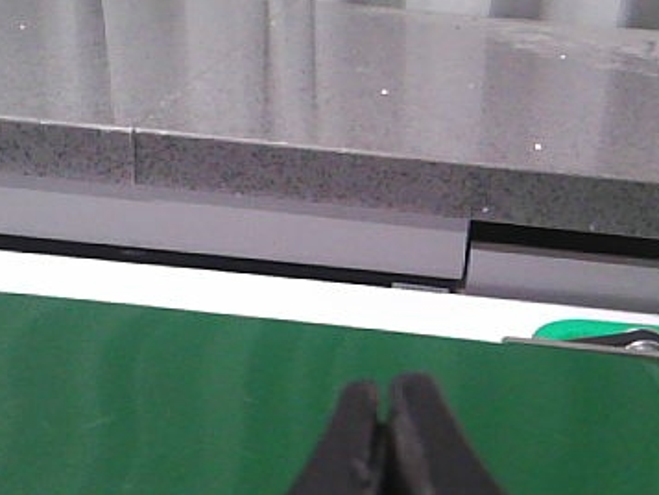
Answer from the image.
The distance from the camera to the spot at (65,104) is 63 cm.
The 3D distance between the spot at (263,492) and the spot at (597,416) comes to 14 cm.
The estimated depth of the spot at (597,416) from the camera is 36 cm.
